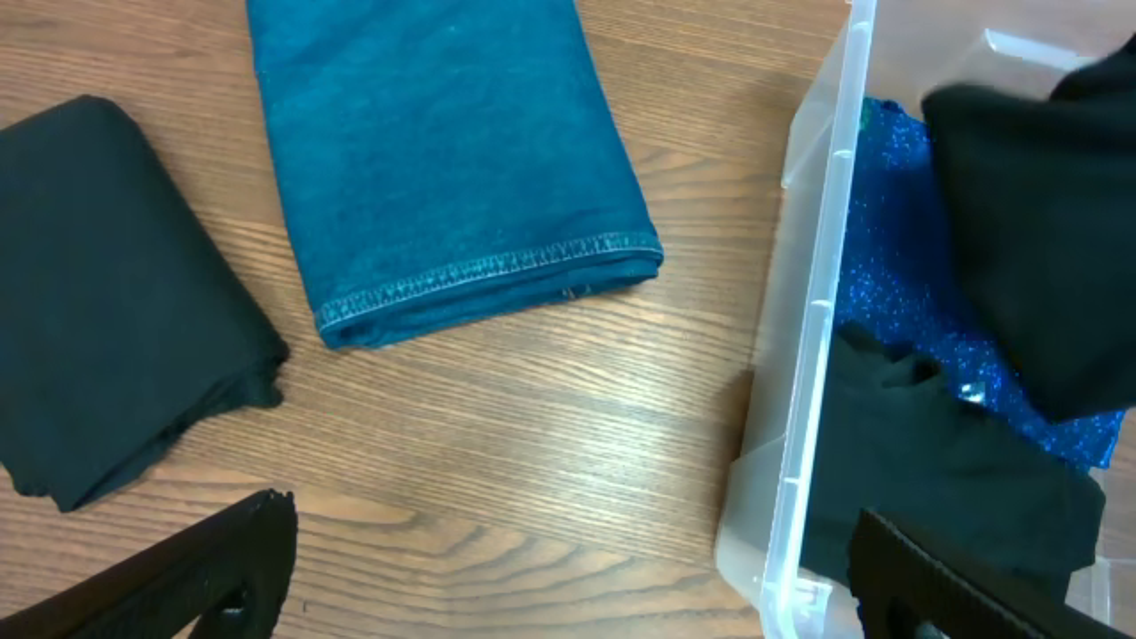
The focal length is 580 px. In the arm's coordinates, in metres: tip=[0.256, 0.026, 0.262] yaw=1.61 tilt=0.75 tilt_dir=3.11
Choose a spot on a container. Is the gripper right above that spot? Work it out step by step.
Container: at (913, 45)
Spot straight below the gripper: (535, 501)
Error right in the image: about 0.226 m
Error up in the image: about 0.273 m
Image right, in the arm's axes = (cos(yaw), sin(yaw)) = (cos(1.61), sin(1.61)) = (-0.039, 0.999)
Image up, in the arm's axes = (-sin(yaw), cos(yaw)) = (-0.999, -0.039)
Move = error right * image right + error up * image up = 0.226 * (-0.039, 0.999) + 0.273 * (-0.999, -0.039) = (-0.282, 0.215) m
Target = tip + move = (0.256, 0.026) + (-0.282, 0.215) = (-0.026, 0.241) m
Distance to move = sqrt((-0.282)^2 + 0.215^2) = 0.355 m
Lined up (within 0.02 m)? 0.355 >= 0.02, so no
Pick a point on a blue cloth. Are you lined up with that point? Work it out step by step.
Blue cloth: at (464, 203)
Spot straight below the gripper: (535, 501)
Error right in the image: about -0.048 m
Error up in the image: about 0.169 m
Image right, in the arm's axes = (cos(yaw), sin(yaw)) = (cos(1.61), sin(1.61)) = (-0.039, 0.999)
Image up, in the arm's axes = (-sin(yaw), cos(yaw)) = (-0.999, -0.039)
Move = error right * image right + error up * image up = -0.048 * (-0.039, 0.999) + 0.169 * (-0.999, -0.039) = (-0.167, -0.055) m
Target = tip + move = (0.256, 0.026) + (-0.167, -0.055) = (0.089, -0.029) m
Distance to move = sqrt((-0.167)^2 + (-0.055)^2) = 0.176 m
Lined up (within 0.02 m)? 0.176 >= 0.02, so no
